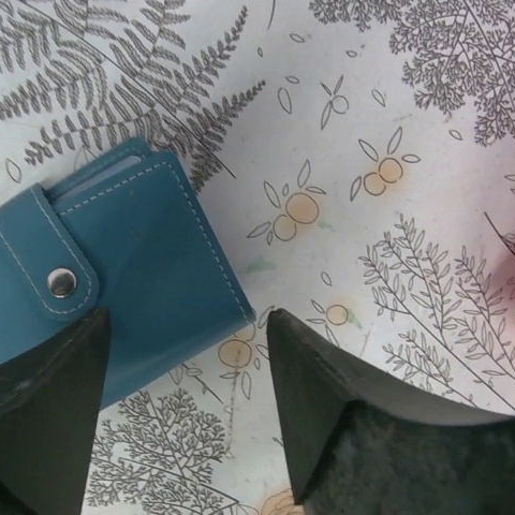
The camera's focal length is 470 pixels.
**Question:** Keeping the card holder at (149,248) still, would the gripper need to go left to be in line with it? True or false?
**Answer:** true

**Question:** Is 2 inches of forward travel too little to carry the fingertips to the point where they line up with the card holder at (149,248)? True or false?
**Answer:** false

